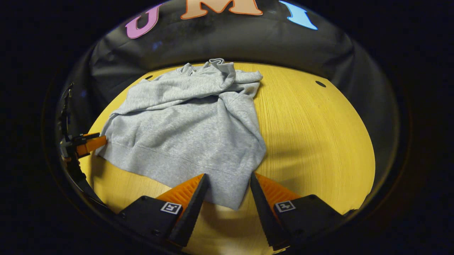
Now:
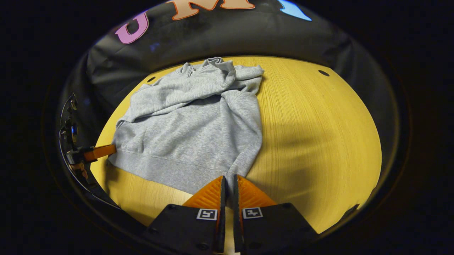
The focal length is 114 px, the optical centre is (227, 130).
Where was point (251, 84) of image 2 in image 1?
[249, 88]
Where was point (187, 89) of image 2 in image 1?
[185, 86]
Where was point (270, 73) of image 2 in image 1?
[268, 81]
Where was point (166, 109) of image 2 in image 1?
[162, 105]
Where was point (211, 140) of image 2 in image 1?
[203, 138]
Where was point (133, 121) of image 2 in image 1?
[127, 114]
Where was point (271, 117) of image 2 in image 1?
[266, 123]
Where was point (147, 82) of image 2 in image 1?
[145, 79]
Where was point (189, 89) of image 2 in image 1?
[187, 87]
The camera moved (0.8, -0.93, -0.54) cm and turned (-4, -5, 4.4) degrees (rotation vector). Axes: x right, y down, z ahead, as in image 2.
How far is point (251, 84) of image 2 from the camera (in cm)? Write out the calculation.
In image 1: (249, 88)
Lens distortion: too large to triangulate
Estimated depth ≈ 22.6 cm
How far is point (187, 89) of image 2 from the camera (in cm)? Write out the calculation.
In image 1: (185, 86)
Lens distortion: too large to triangulate
Estimated depth ≈ 22.2 cm
